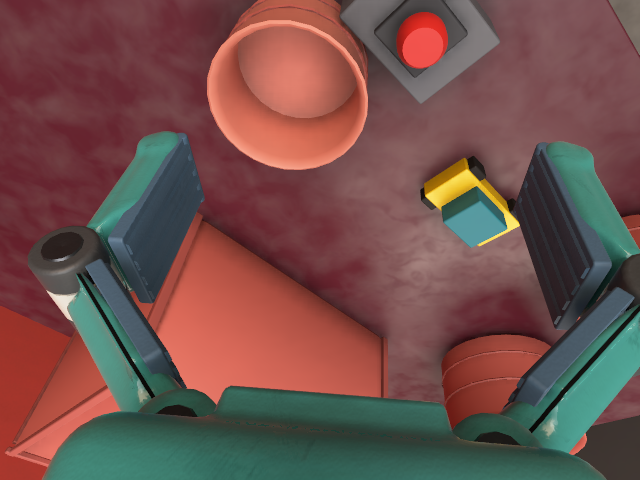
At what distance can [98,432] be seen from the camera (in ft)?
0.185

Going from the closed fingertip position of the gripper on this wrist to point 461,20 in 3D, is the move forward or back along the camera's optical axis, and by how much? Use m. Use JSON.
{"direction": "forward", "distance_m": 0.199}

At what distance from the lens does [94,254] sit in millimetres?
97

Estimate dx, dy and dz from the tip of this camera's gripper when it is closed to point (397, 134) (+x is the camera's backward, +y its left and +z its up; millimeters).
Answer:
(-323, -68, 86)

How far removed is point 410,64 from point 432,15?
3.4cm

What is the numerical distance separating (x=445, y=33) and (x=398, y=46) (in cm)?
3.3

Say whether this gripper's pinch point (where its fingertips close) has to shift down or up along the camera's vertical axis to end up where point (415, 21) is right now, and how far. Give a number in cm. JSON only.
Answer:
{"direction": "up", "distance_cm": 13.0}

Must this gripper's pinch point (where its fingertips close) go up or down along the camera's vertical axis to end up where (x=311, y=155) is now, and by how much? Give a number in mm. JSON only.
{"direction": "up", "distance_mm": 53}

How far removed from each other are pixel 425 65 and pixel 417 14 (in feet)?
0.113

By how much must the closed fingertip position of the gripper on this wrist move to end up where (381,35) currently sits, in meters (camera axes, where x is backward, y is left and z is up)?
(-0.205, -0.036, 0.133)

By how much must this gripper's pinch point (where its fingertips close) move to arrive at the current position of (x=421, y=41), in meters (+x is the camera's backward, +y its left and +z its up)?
(-0.181, -0.060, 0.118)

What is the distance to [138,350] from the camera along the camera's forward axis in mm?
80

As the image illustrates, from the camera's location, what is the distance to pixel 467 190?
1.548ft

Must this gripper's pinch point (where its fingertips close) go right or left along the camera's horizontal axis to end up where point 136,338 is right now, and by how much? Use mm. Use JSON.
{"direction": "left", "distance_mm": 44}

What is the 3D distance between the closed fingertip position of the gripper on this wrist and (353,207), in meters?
0.400

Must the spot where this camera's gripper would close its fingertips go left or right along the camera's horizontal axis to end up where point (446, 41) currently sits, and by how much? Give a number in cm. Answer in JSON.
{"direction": "right", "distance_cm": 7.9}

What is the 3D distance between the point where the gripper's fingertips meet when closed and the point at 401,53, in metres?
0.226

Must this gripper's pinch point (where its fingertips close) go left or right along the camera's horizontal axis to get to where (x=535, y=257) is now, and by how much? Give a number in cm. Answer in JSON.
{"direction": "right", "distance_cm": 4.6}

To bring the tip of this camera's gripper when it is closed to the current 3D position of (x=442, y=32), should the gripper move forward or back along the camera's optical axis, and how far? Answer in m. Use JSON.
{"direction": "forward", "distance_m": 0.178}

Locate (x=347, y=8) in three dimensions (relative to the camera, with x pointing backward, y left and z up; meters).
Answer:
(-0.336, -0.020, 0.172)
